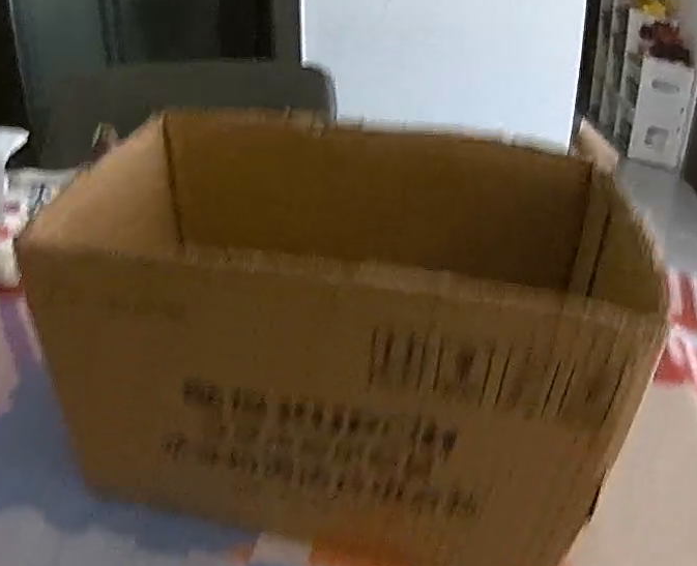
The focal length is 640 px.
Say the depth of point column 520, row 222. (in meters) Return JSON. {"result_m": 0.318}
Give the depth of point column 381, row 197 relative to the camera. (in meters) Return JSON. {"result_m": 0.327}
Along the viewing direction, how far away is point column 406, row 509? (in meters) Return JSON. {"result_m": 0.241}
